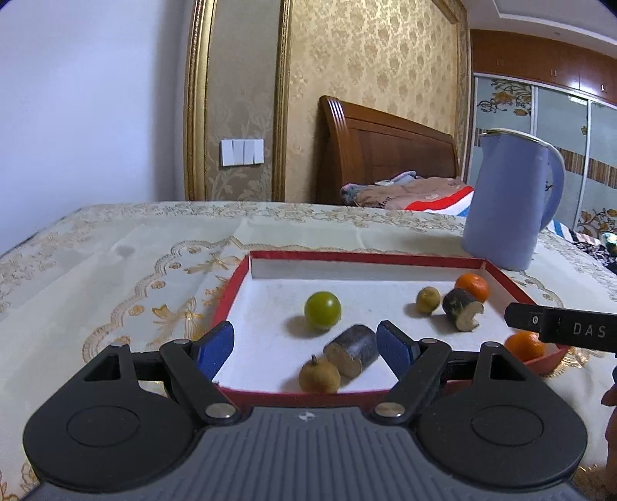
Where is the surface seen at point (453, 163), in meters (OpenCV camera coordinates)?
(1.371, -0.863, 2.331)

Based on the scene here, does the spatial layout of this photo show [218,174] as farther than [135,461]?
Yes

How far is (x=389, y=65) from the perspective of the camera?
4.783 ft

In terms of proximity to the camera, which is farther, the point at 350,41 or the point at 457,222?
the point at 350,41

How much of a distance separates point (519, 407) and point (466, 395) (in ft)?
0.05

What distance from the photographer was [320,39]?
1058 millimetres

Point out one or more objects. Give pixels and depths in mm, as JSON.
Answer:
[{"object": "tray", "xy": [231, 290], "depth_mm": 266}, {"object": "green fruit", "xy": [323, 311], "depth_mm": 241}]

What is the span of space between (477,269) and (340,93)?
4.020ft

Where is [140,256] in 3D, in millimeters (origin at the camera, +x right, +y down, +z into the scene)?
(-242, 0, 376)

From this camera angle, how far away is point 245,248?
0.42 metres

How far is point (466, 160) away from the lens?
118.31 inches

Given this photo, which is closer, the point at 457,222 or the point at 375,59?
the point at 457,222

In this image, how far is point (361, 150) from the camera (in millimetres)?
1330

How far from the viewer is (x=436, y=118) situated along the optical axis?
2.09m

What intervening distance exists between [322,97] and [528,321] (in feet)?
4.21

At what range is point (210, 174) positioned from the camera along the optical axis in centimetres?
90.7

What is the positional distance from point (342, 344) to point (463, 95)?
3.19 metres

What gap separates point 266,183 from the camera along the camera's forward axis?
42.85 inches
